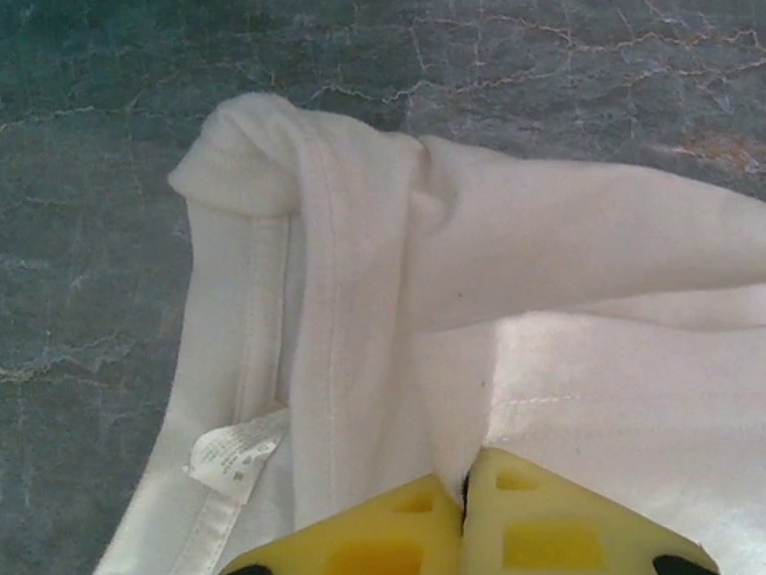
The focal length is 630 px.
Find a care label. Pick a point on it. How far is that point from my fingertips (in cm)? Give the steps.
Where the fingertips would meet: pixel (464, 487), depth: about 9.4 cm
Care label: pixel (230, 453), depth: about 16.7 cm
Forward = object depth - fingertip depth = 16.7 - 9.4 = 7.3 cm
Right of the fingertips: about -6.1 cm
Down from the fingertips: about 1.9 cm
Total distance = sqrt(forward^2 + right^2 + down^2) = sqrt(7.3^2 + (-6.1)^2 + 1.9^2) = 9.7 cm
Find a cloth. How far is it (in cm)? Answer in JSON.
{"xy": [744, 368], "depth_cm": 16.3}
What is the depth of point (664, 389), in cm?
16.0
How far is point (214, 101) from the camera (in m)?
0.183
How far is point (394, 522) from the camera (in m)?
0.073
